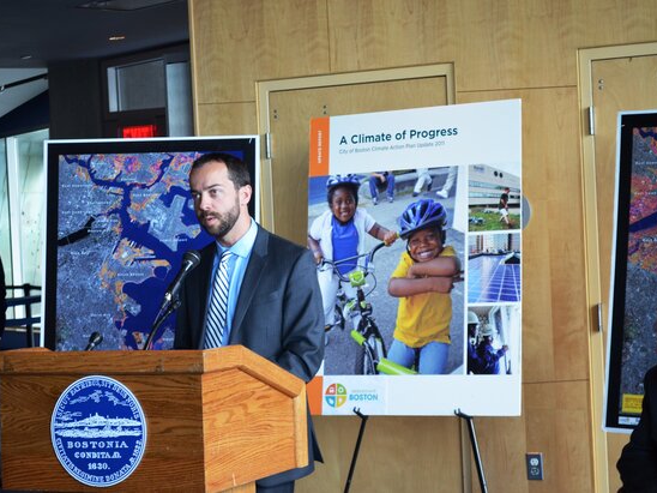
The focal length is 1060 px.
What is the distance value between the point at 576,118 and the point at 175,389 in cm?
319

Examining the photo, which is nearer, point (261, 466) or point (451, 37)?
point (261, 466)

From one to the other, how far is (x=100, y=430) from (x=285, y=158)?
10.5ft

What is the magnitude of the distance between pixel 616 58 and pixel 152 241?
2275 millimetres

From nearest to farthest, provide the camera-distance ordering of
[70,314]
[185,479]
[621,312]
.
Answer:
[185,479], [621,312], [70,314]

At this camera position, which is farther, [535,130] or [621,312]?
[535,130]

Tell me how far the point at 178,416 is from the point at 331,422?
3101mm

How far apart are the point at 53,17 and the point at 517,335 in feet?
18.4

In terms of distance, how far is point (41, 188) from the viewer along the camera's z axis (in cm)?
1535

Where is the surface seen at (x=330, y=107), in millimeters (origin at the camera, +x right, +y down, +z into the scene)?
(9, -689, 5250)

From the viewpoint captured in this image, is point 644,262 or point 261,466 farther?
point 644,262

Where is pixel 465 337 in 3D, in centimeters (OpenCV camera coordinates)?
(57, 38, 440)

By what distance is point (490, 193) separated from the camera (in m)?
4.43

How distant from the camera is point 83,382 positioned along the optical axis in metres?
2.29

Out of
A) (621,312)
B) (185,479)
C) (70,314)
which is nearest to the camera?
(185,479)

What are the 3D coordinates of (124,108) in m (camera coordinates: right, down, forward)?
(-2.02, -1.37, 10.48)

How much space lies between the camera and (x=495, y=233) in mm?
4413

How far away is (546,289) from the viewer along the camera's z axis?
16.2ft

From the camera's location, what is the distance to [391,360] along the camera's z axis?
14.8 ft

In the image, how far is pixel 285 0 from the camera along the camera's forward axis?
534cm

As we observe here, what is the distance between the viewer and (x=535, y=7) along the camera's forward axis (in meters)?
4.96

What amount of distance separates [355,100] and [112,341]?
1654 mm

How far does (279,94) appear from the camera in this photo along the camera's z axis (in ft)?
17.5
